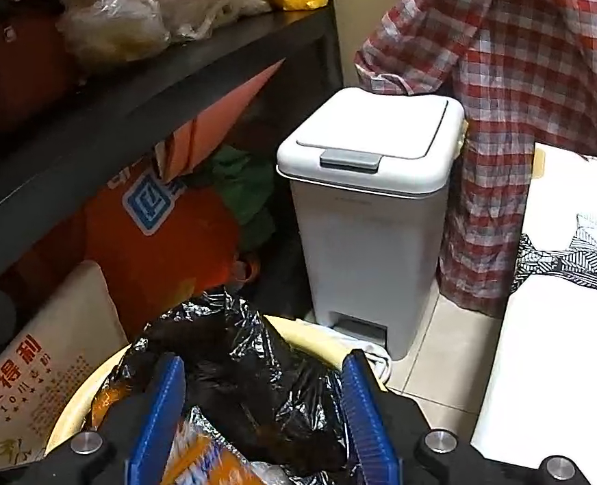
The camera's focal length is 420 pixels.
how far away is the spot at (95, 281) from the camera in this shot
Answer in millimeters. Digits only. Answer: 372
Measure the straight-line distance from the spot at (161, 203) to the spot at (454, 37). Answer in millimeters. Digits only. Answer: 428
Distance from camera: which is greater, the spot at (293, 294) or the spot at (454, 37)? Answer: spot at (293, 294)
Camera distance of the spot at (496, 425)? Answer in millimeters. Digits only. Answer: 245
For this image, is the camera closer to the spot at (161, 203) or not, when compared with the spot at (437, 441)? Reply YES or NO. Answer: NO
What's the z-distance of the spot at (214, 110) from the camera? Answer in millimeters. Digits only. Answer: 431
